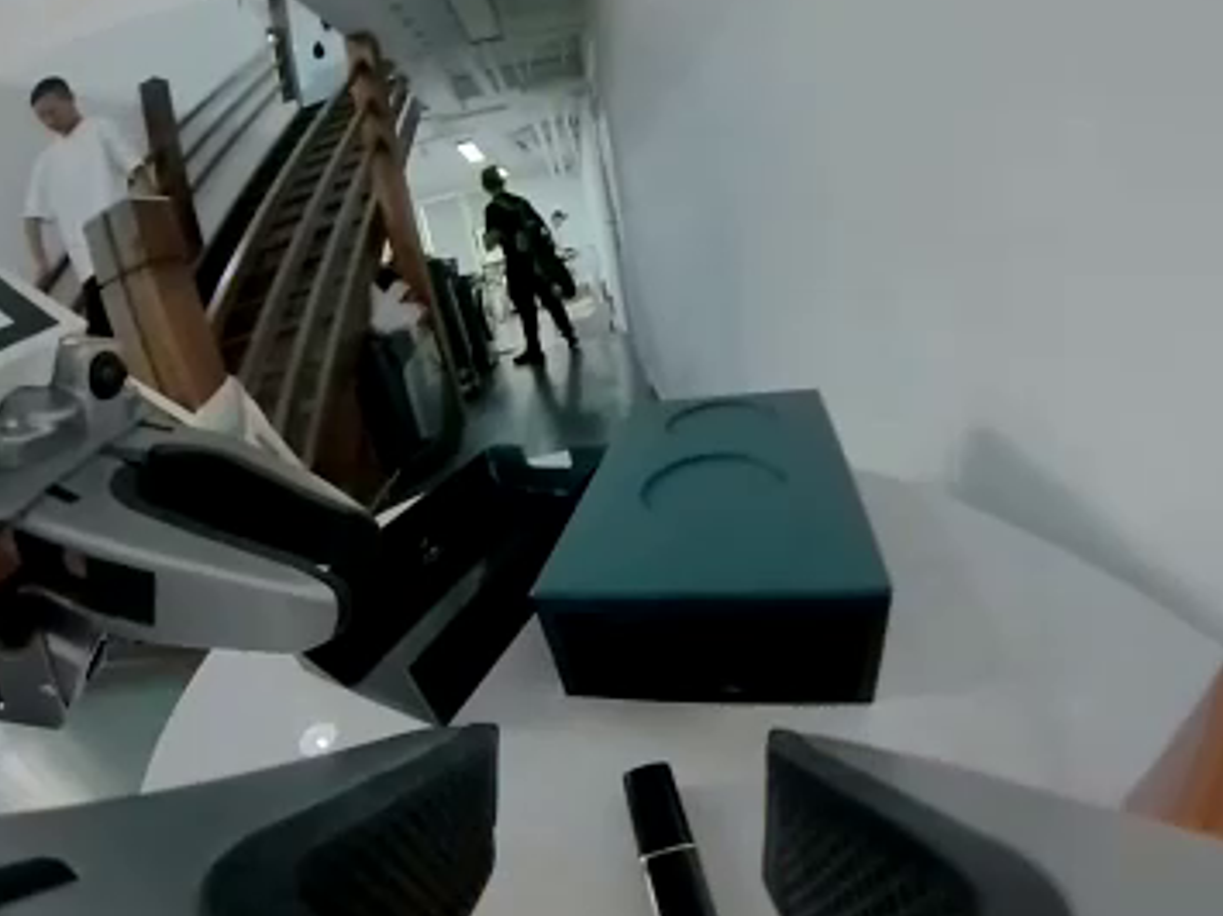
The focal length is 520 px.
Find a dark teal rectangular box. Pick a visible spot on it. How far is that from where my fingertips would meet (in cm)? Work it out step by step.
Where the fingertips would meet: at (592, 733), depth ≈ 10.7 cm
Dark teal rectangular box: at (718, 566), depth ≈ 22.0 cm
Ahead = object depth - fingertip depth = 22.0 - 10.7 = 11.3 cm
Right of the fingertips ≈ 4.7 cm
Down from the fingertips ≈ -1.9 cm
Straight-line distance = √(ahead² + right² + down²) = √(11.3² + 4.7² + (-1.9)²) = 12.4 cm
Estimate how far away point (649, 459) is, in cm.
32.5
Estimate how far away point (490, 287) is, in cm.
383.0
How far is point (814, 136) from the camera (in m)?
0.549
